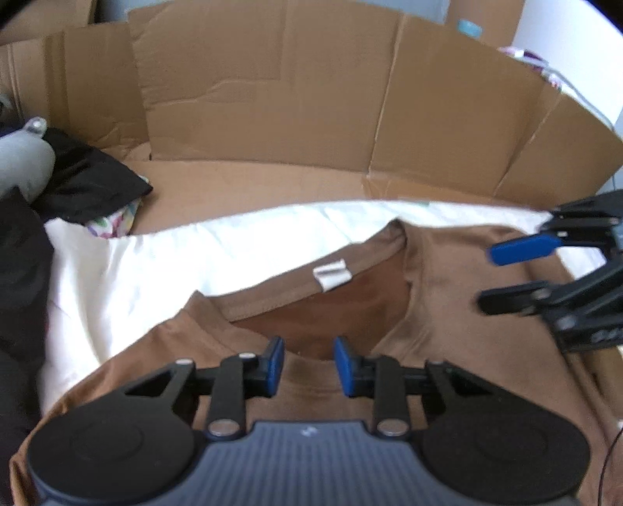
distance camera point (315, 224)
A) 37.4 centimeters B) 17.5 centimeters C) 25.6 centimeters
C)
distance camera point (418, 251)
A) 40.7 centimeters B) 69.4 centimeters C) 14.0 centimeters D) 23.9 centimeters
D)
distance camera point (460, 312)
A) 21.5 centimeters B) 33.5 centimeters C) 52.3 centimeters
A)
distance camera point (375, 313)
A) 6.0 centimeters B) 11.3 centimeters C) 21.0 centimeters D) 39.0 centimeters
C)
